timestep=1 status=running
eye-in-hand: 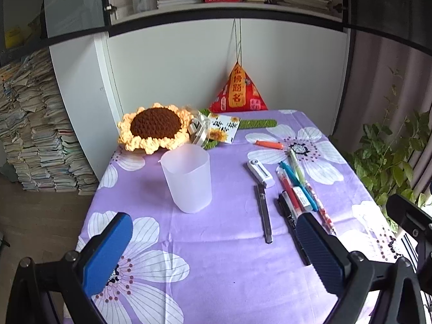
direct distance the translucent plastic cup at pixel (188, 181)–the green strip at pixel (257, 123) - 31.8 centimeters
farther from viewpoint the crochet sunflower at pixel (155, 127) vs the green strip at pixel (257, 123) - the green strip
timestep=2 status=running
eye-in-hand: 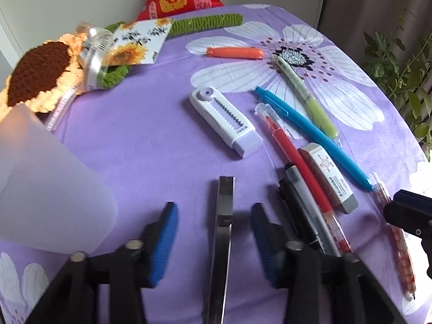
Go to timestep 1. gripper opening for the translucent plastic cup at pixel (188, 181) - 7.0 centimeters
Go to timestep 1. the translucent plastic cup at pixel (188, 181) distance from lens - 28.2 centimeters
